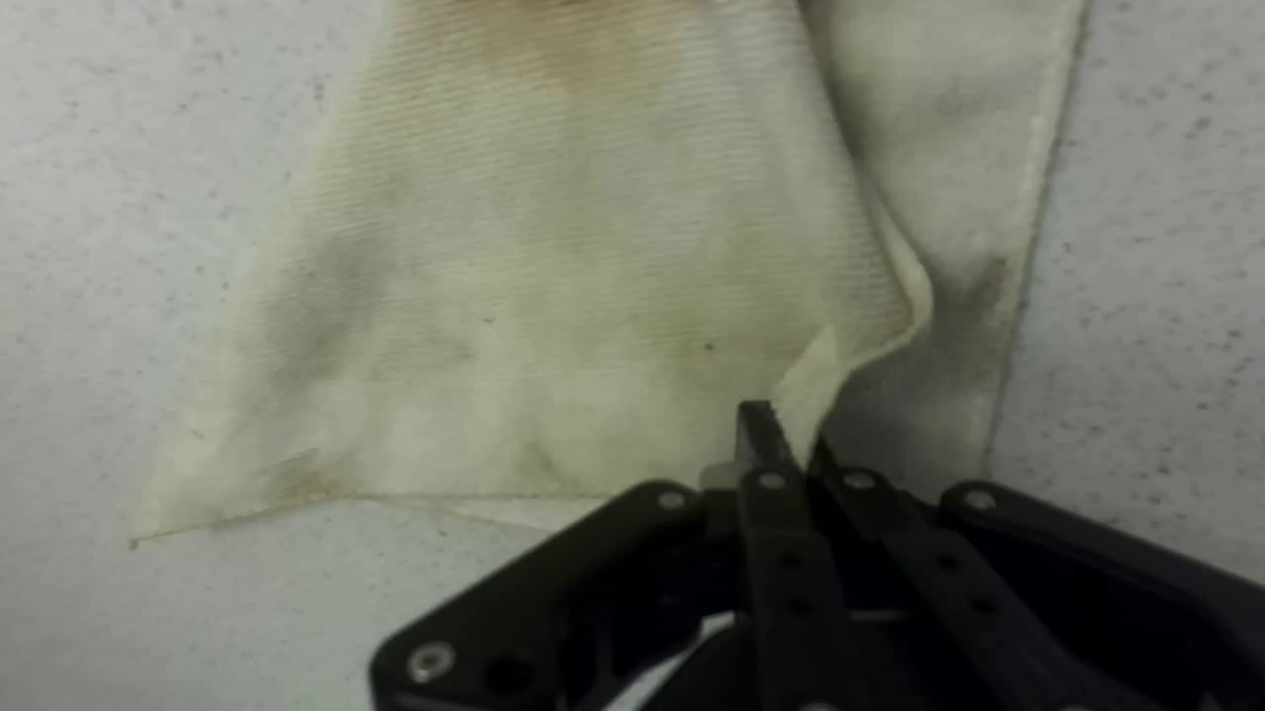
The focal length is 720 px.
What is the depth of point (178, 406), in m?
0.270
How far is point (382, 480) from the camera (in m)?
0.245
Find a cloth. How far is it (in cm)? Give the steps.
Position in the image: (595, 248)
Edges: (256, 268), (1023, 268)
Apparent size = 1023 - 256 = 767 px
Real size ~ 20.7 cm
Distance = focal length * real size / apparent size = 720 * 20.7 / 767 = 19.4 cm
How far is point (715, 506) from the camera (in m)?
0.129
